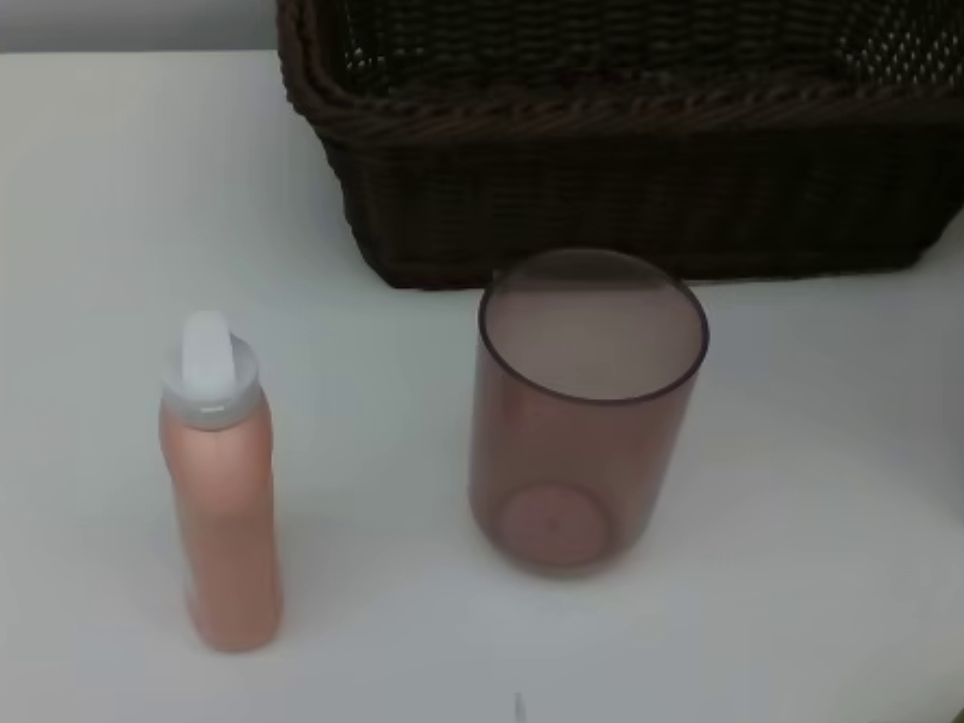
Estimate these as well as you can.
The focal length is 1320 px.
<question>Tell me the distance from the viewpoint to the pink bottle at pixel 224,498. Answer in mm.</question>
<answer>The pink bottle at pixel 224,498 sits about 382 millimeters away.</answer>
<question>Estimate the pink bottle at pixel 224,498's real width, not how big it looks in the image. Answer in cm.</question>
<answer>Around 2.9 centimeters across.</answer>
